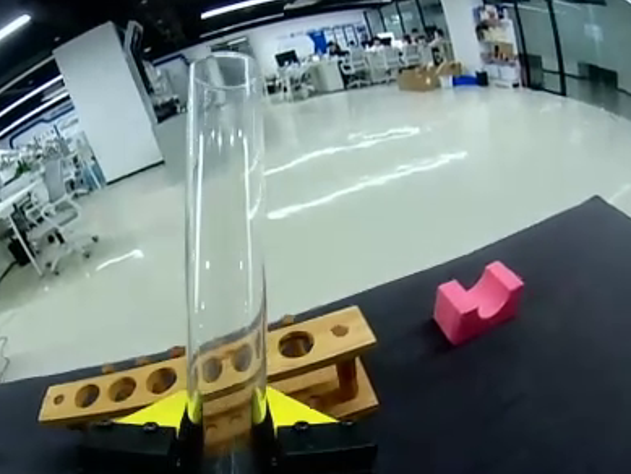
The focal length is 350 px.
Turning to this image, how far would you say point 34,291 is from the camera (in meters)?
2.12

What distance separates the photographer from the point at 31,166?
3.14 m

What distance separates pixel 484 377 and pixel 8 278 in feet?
13.04

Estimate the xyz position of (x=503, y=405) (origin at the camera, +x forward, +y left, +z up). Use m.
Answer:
(0.214, -0.154, -0.121)

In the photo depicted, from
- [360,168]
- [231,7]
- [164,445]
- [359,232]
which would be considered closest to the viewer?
[164,445]

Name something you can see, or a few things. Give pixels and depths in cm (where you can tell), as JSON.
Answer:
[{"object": "pink notched block", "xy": [479, 301], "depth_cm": 28.1}, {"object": "clear glass test tube", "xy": [226, 215]}, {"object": "wooden rack", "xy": [130, 383], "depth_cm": 19.0}]

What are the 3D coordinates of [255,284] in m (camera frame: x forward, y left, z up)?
(0.094, 0.017, -0.013)

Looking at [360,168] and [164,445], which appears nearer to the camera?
[164,445]

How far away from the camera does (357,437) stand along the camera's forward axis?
8.0 centimetres

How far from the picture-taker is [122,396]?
0.18m

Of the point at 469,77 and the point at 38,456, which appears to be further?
the point at 469,77

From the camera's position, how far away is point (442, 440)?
0.664ft

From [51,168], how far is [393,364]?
11.003ft

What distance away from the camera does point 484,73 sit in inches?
195.10

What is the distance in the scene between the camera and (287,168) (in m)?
3.25

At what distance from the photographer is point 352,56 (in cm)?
597.7

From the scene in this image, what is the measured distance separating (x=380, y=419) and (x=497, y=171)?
2.77 meters

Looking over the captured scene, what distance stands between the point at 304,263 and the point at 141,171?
12.226 feet
